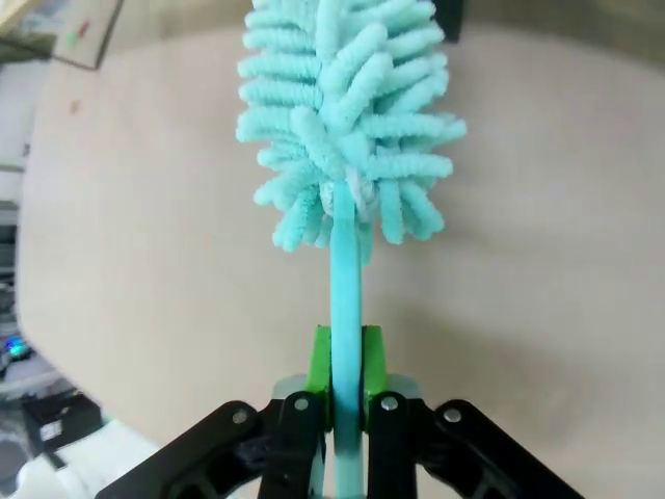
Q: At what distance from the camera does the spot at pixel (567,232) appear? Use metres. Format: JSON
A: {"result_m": 0.190}
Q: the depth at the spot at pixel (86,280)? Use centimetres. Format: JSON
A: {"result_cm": 36.9}
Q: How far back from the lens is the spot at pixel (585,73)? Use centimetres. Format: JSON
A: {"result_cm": 17.6}
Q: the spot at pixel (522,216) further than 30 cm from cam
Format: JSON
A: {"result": false}
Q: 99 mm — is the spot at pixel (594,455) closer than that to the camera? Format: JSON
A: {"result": false}
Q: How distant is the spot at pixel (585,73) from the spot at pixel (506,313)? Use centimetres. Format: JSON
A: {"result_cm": 16.1}
